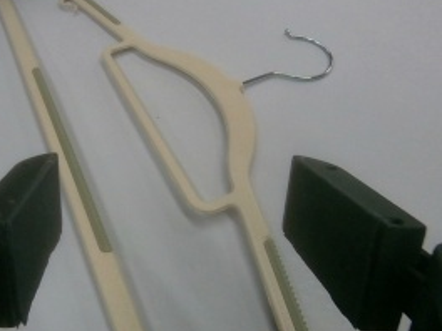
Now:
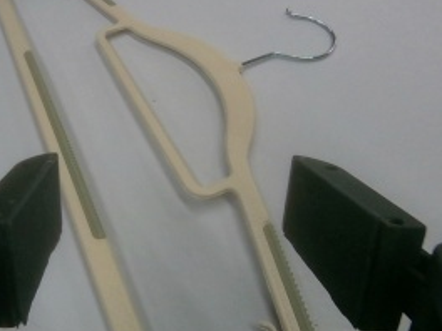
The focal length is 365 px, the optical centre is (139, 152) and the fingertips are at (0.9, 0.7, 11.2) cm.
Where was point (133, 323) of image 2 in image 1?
out of view
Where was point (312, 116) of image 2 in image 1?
[310, 133]
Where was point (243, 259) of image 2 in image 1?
[244, 273]
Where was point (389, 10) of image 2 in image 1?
[384, 32]
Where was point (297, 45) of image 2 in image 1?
[295, 66]
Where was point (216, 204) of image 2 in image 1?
[219, 220]
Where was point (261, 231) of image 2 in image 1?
[262, 247]
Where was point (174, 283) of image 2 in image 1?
[179, 296]
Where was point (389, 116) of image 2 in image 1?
[385, 134]
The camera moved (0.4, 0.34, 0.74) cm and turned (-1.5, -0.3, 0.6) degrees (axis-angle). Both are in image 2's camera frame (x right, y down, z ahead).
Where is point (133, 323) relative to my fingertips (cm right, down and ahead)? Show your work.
In image 1: out of view, so can't triangulate
Depth ≈ 16.0 cm
Right of the camera = (x − centre x) × depth ÷ focal length = (133 − 139) × 16.0 ÷ 365 = -0.3 cm
Down from the camera = (y − centre y) × depth ÷ focal length = (323 − 152) × 16.0 ÷ 365 = 7.5 cm
Offset = (right, down, depth) − fingertips = (-0.3, 7.5, 16.0) − (0.9, 0.7, 11.2) = (-1.2, 6.8, 4.8) cm
Between the fingers? no
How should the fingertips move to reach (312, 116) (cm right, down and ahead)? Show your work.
In image 1: (310, 133)
Lens distortion: small
With the camera's turn undone = (310, 133) rotated by (1.5, 0.3, -0.6) degrees = (312, 122)
Parallax in y = 122 − 116 = 6 px, too small to triangulate
Depth ≈ 21.9 cm
Right of the camera = (x − centre x) × depth ÷ focal length = (312 − 139) × 21.9 ÷ 365 = 10.4 cm
Down from the camera = (y − centre y) × depth ÷ focal length = (116 − 152) × 21.9 ÷ 365 = -2.2 cm
Offset = (right, down, depth) − fingertips = (10.4, -2.2, 21.9) − (0.9, 0.7, 11.2) = (9.5, -2.9, 10.7) cm
Between the fingers? no
